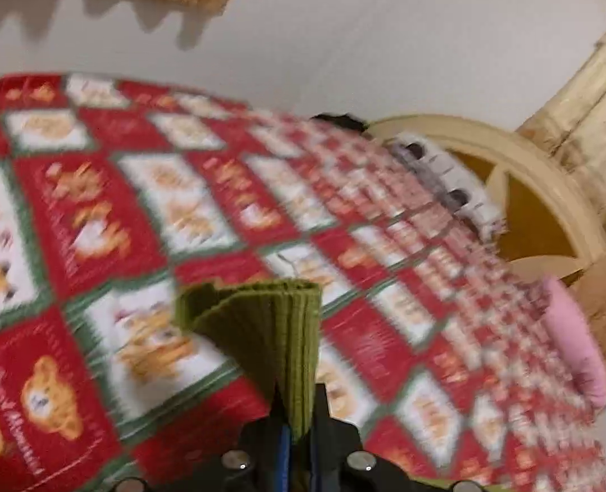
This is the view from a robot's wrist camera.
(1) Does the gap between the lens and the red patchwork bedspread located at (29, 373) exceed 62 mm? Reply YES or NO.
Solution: YES
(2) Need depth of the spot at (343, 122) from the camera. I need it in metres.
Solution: It's roughly 1.695 m from the lens.
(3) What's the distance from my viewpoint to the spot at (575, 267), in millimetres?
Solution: That's 1305 mm.
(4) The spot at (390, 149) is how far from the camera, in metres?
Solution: Roughly 1.441 m from the viewpoint.
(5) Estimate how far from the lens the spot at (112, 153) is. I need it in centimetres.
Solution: 28.3 cm, roughly.
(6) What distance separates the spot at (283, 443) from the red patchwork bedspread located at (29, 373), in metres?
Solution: It's about 0.136 m.
